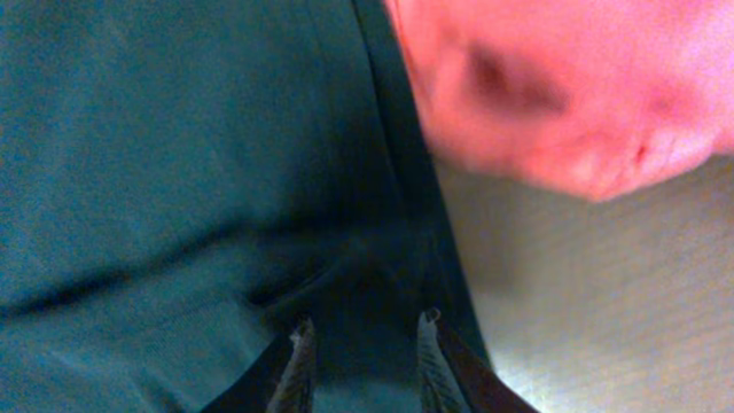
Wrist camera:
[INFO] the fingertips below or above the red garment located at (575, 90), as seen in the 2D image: below
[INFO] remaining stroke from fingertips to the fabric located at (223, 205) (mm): 44
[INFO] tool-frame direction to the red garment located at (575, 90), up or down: up
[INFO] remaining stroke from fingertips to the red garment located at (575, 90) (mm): 25
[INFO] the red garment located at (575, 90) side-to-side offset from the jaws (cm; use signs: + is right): 5.3
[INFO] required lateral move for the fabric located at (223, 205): left
